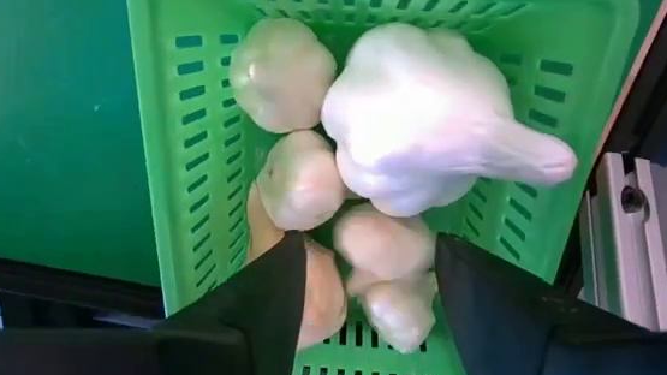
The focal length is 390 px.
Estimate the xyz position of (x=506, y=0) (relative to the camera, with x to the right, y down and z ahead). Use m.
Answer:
(0.040, -0.044, 0.089)

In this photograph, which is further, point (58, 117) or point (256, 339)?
point (58, 117)

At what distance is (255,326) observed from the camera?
2.49 inches

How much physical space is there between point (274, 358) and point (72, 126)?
5.62 inches

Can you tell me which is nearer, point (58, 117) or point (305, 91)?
point (305, 91)

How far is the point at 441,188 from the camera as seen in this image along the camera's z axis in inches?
4.48

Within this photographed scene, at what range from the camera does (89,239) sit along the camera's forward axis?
0.600ft

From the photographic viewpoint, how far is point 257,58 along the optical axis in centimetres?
11.3

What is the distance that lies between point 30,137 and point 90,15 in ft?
0.198

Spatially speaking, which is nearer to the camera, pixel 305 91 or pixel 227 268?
pixel 305 91

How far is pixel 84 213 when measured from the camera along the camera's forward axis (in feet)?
0.583

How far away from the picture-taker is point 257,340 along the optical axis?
64 mm

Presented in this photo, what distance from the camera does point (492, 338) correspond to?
0.075 m

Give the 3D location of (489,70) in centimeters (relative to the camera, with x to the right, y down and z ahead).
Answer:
(4.3, -3.2, 10.5)

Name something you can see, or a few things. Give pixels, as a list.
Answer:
- basket (154, 141)

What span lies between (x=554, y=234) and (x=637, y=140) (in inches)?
3.17

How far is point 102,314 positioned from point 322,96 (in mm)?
170

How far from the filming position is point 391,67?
10.2 cm
